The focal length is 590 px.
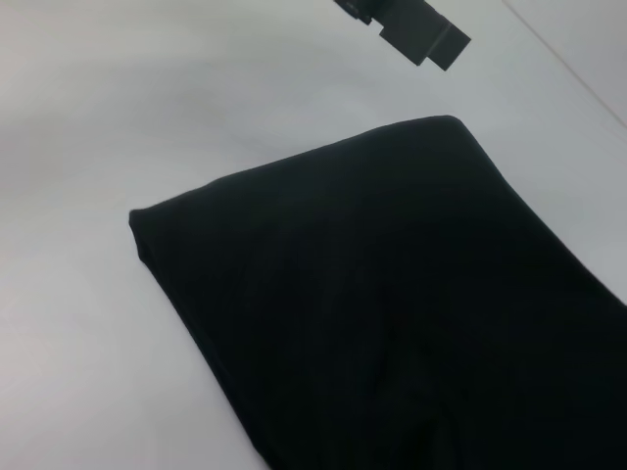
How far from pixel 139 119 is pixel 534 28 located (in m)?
0.365

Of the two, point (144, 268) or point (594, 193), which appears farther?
point (594, 193)

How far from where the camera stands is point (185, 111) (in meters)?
0.380

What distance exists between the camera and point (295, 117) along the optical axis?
39.6 cm

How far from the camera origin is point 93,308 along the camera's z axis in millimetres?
280

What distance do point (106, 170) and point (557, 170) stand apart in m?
0.293

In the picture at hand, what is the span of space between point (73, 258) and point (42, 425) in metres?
0.085

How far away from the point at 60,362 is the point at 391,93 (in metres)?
0.287

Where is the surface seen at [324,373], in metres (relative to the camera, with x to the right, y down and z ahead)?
(0.003, 0.062, 0.272)

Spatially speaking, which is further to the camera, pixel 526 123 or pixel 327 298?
pixel 526 123

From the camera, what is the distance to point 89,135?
13.86 inches

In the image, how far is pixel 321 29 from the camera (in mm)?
474

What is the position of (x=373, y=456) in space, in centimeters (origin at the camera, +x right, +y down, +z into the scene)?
(2.3, 9.3, 25.4)

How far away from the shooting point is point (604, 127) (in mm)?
455

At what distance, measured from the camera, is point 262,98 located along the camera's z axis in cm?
40.3

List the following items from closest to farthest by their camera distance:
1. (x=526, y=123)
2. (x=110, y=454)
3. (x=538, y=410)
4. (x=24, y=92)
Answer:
(x=110, y=454) → (x=538, y=410) → (x=24, y=92) → (x=526, y=123)

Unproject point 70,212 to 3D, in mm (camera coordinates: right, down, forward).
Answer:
(-130, -13, 313)

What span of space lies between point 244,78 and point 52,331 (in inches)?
8.69

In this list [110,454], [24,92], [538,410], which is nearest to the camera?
[110,454]

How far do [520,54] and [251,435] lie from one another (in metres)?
0.398

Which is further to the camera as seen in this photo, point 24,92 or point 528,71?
point 528,71

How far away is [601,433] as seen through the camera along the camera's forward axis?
0.929 ft

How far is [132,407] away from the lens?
0.255 meters
